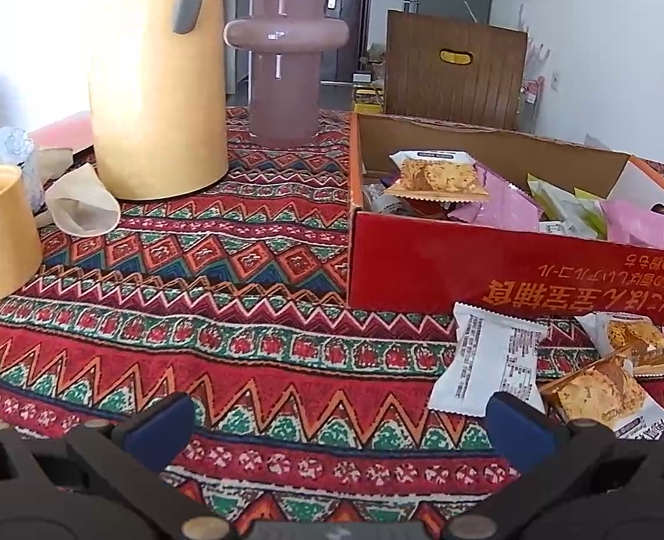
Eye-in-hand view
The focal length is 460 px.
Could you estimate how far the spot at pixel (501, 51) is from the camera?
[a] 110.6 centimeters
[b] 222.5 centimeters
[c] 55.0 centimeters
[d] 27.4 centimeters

[a]

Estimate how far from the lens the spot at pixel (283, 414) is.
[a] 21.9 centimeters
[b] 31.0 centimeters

[a]

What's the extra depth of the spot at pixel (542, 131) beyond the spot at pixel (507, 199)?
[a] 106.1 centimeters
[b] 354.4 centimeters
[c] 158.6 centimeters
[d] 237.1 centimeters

[c]

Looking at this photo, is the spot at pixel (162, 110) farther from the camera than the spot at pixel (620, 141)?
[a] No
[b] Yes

[a]

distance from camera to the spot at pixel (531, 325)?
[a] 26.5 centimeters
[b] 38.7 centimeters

[a]

